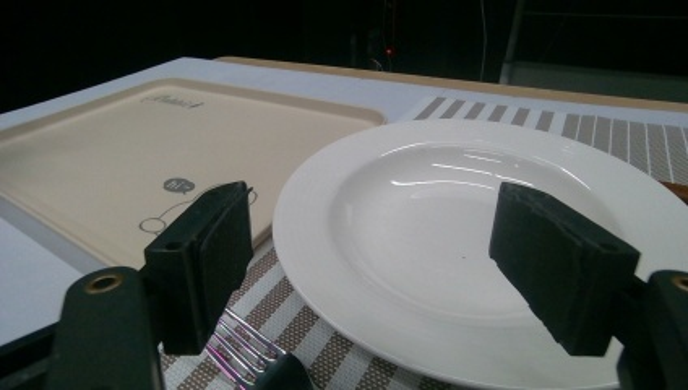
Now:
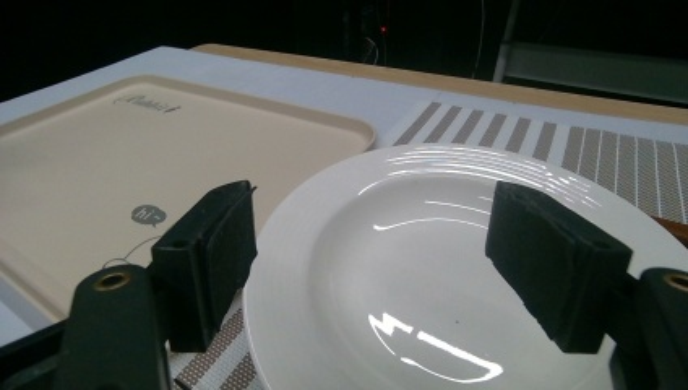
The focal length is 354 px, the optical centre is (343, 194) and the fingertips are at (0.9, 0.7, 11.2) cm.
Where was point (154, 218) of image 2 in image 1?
[184, 187]
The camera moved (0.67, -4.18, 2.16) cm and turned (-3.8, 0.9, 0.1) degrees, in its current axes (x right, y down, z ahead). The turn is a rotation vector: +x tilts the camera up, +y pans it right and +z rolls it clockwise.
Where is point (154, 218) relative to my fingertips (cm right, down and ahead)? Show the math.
Same point in image 1: (184, 187)
Lens distortion: small
With the camera's turn undone = (184, 187) rotated by (3.8, -0.9, -0.1) degrees = (177, 164)
Disparity in y = 164 - 218 = -54 px
Pixels from centre = 164 - 194 = -30 px
Depth = (focal length * move down - pixels from centre * move ahead) / disparity = (354 * (-4.18) - (-30) * 2.16) / (-54) = (-1479.72 - (-64.8)) / (-54) = -1414.92 / (-54) = 26.2 cm
Right of the camera = (x - centre x) * depth / focal length = (154 - 343) * 26.2 / 354 = -14.0 cm
Down from the camera = (y - centre y) * depth / focal length = (218 - 194) * 26.2 / 354 = 1.8 cm
From the fingertips = (right, down, depth) - fingertips = (-14.0, 1.8, 26.2) - (0.9, 0.7, 11.2) = (-14.9, 1.1, 15.0) cm
Is that point where the fingertips would close? no
